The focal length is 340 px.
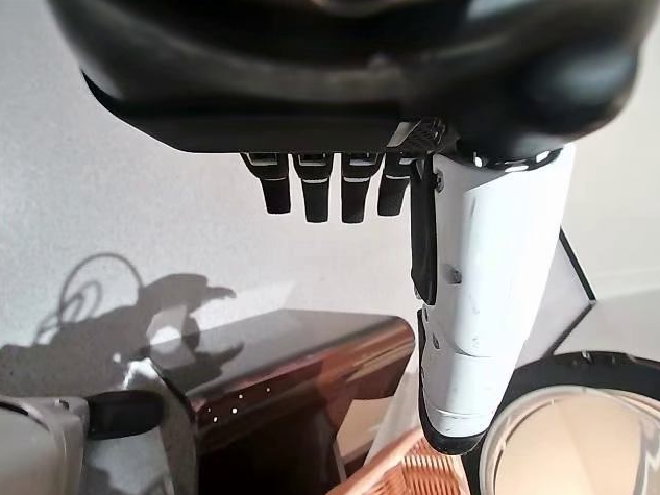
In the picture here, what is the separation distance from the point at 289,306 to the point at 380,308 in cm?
21.2

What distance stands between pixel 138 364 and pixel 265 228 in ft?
0.959

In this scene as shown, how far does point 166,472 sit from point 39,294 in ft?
0.992

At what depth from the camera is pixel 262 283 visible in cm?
61.8

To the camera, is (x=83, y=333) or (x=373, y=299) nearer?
(x=83, y=333)

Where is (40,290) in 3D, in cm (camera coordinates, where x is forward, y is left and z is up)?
(46.9, 39.2, -5.8)

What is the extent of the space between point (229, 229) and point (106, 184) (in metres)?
0.193

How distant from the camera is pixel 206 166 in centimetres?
60.4

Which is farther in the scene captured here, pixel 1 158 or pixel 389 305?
pixel 389 305

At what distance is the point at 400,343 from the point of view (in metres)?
0.347

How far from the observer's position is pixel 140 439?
476 millimetres

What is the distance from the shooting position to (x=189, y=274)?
0.562m

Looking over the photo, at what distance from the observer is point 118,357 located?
1.629 feet

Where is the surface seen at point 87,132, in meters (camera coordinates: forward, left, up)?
(0.525, 0.371, 0.176)

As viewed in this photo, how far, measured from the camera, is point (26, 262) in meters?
0.467

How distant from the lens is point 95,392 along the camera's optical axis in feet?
1.563

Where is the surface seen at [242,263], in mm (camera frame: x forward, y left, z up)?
(607, 155, -28)

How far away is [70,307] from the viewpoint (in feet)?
1.577

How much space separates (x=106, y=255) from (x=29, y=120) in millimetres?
221

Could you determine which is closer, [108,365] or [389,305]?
[108,365]

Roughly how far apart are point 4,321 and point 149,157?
296 mm
